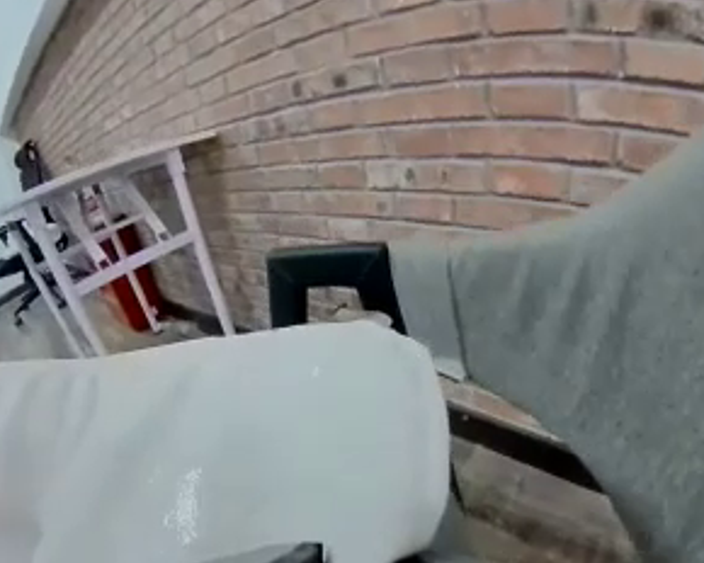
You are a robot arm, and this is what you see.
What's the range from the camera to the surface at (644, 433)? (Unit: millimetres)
151 millimetres

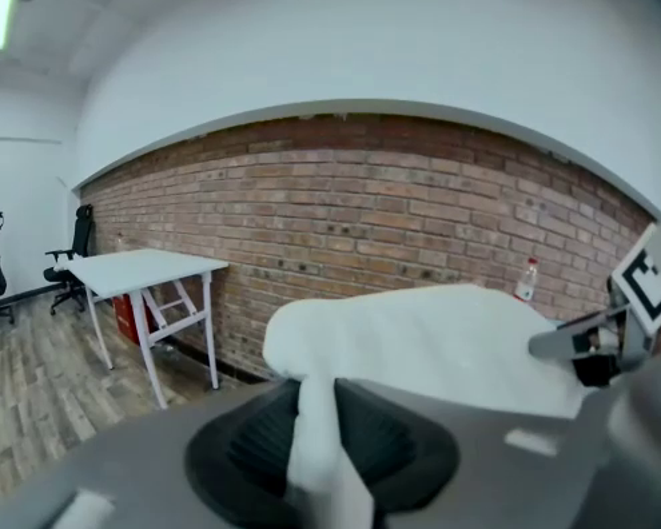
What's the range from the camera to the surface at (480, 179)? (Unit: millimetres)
659 millimetres

